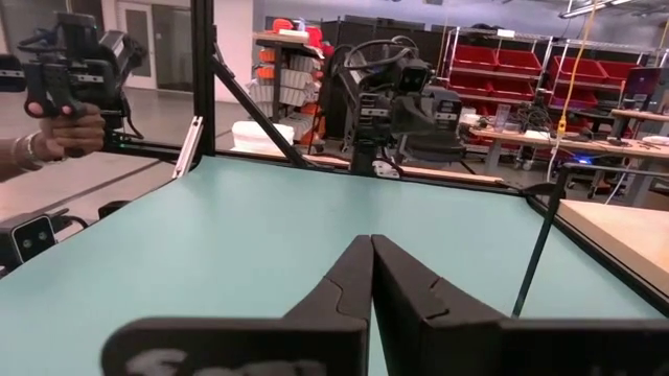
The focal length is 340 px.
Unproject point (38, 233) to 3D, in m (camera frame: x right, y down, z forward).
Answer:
(-0.330, 0.049, 0.370)

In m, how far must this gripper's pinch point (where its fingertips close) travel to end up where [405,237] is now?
0.419

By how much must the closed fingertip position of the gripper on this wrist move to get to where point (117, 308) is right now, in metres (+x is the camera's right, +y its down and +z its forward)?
(-0.217, 0.095, 0.207)

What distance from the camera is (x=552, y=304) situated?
395 mm

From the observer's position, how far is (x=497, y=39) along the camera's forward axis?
13.317 ft

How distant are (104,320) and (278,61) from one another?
2.618 meters

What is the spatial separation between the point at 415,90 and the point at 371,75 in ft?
0.332

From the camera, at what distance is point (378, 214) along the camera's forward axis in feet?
1.928

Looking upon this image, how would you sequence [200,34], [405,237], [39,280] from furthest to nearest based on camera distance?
[200,34], [405,237], [39,280]

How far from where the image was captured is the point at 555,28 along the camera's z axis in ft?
13.797

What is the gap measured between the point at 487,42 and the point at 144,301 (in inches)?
184.04

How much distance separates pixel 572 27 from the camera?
417.3 centimetres

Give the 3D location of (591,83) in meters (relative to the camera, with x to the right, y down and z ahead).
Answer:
(2.769, -1.155, 3.625)

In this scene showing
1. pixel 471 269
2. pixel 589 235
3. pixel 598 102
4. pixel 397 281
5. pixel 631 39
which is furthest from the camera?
pixel 631 39

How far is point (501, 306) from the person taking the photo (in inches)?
14.98

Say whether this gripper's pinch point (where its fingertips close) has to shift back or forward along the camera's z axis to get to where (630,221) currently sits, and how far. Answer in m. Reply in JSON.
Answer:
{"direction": "forward", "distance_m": 0.143}

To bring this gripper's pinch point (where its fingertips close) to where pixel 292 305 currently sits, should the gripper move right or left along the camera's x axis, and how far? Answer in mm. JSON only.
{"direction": "left", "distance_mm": 56}

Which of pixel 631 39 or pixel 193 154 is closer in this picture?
pixel 193 154

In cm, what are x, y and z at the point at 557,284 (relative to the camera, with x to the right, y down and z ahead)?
(28.8, 12.4, 43.5)

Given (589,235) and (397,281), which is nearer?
(397,281)

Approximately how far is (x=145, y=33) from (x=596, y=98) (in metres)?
5.635

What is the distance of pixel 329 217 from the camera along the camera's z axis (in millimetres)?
554

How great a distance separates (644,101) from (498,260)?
4.212 metres

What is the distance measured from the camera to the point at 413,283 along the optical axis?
0.071 meters

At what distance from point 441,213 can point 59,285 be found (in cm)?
55.2

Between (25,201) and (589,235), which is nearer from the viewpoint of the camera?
(589,235)

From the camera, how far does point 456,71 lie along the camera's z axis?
401.4 centimetres
